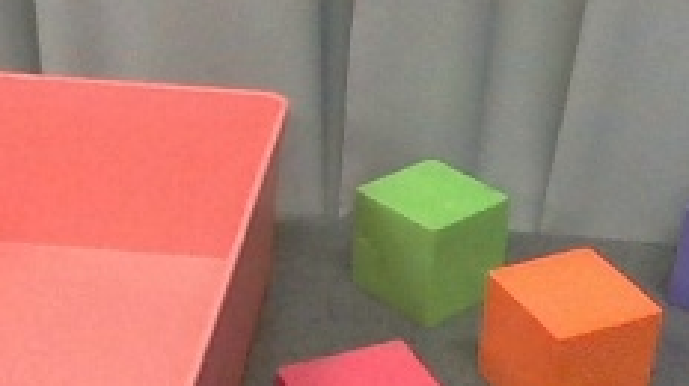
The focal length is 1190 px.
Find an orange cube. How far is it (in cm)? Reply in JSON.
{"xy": [571, 331], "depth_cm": 53.4}
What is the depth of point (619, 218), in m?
0.726
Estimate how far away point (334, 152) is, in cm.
72.1
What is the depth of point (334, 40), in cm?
69.0
